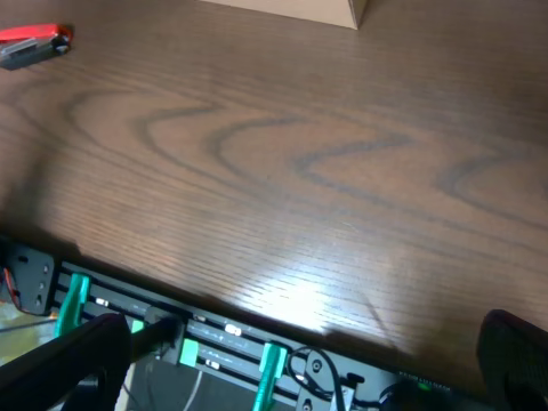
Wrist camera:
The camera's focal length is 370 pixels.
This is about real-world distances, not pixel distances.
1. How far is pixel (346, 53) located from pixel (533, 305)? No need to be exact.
28 centimetres
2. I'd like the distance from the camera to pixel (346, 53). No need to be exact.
36 centimetres
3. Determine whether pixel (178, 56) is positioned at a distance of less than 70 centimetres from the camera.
yes
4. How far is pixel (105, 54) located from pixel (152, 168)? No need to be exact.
15 centimetres
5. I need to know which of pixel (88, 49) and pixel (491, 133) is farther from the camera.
pixel (88, 49)
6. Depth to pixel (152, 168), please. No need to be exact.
42 centimetres
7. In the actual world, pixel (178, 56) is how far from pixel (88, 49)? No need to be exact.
13 centimetres
